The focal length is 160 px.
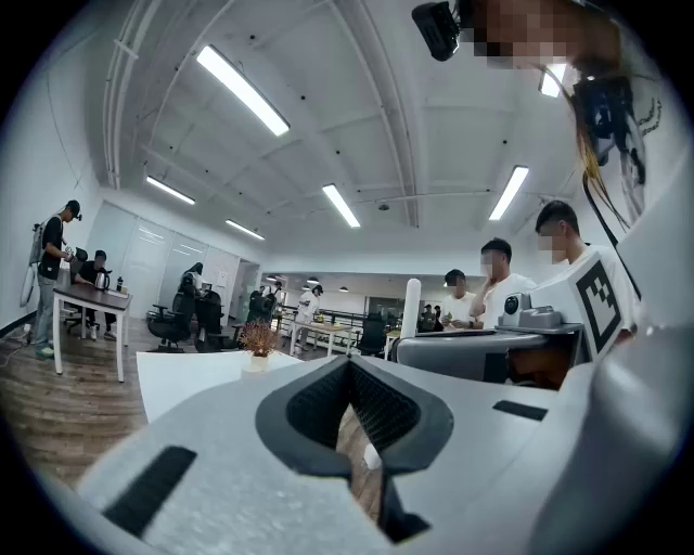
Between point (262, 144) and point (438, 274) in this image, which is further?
point (438, 274)

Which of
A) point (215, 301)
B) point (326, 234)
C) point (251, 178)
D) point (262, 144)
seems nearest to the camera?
point (215, 301)

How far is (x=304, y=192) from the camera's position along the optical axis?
12.215 ft

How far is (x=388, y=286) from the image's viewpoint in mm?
5040

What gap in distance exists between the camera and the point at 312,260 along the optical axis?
4.889 m

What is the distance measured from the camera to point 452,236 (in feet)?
11.503

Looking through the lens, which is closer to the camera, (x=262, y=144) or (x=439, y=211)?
(x=262, y=144)

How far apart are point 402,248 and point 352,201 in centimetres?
166.9

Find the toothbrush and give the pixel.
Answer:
[410, 304]

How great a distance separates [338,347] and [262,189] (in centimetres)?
469.6

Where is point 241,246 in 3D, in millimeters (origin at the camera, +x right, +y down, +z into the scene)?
(-3627, -1004, 4981)

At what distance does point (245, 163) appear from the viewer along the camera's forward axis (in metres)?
2.698

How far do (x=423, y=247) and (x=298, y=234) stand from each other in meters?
3.904

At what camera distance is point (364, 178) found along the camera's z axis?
2.923 metres

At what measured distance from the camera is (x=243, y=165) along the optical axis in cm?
276.4

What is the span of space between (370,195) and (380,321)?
278.9 cm

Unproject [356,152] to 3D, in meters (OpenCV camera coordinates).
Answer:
(0.146, -2.091, 2.377)

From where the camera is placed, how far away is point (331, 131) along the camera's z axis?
2037mm
